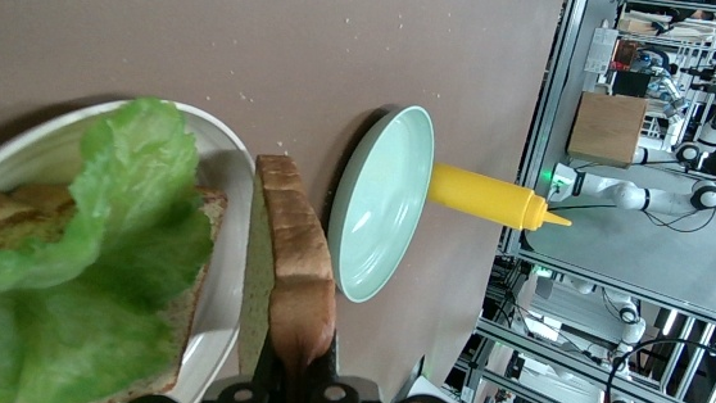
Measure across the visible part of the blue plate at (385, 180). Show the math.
Actual size ≈ 19.3 cm
Edges: (347, 296), (410, 106)
Size in pixels = √((410 - 347)² + (296 - 106)²) = 200 px
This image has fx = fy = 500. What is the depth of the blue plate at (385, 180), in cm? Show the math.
Distance from the camera = focal length × actual size / size in pixels = 500 × 19.3 / 200 = 48.2 cm
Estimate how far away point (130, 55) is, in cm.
22.4
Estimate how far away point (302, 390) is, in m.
0.131
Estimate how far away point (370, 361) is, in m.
0.679
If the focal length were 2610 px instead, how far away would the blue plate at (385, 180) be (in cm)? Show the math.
Distance from the camera = focal length × actual size / size in pixels = 2610 × 19.3 / 200 = 251.9 cm
